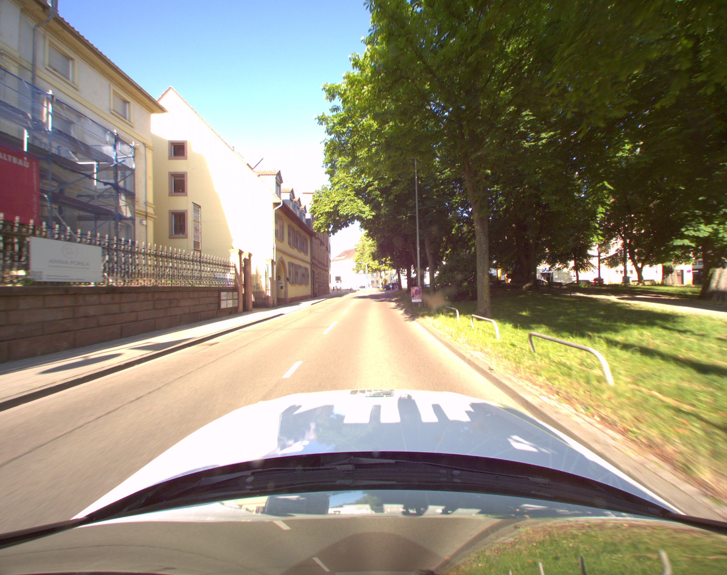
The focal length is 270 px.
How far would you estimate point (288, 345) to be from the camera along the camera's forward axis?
7016 mm

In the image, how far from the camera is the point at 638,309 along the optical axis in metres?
9.05

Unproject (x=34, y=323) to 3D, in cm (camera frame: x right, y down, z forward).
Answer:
(-724, 81, 589)

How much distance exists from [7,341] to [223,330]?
4636 mm

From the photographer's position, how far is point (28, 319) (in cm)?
577

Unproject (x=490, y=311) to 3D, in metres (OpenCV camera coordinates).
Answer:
(4.78, 1.00, 10.68)

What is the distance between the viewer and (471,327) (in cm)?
769

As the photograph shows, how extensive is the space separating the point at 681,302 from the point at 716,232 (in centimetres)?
292

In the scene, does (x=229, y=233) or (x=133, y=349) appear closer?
(x=133, y=349)

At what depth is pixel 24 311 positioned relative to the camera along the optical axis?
5.74 meters

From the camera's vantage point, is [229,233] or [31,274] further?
[229,233]

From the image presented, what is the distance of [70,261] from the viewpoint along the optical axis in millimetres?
6672

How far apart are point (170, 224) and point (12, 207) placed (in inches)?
553

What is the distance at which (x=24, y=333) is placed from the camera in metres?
5.70

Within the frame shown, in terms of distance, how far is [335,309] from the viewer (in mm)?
16734

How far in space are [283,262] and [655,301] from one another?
22.8 m

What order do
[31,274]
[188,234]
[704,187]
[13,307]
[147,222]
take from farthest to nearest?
[188,234] → [147,222] → [704,187] → [31,274] → [13,307]

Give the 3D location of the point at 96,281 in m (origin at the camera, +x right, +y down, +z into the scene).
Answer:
(-7.32, -0.13, 7.30)

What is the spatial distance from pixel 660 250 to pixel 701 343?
2336 centimetres

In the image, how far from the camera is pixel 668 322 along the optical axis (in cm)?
692

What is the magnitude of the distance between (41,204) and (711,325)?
18044 mm

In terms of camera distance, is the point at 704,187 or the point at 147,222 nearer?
the point at 704,187

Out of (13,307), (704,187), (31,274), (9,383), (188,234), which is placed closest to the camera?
(9,383)
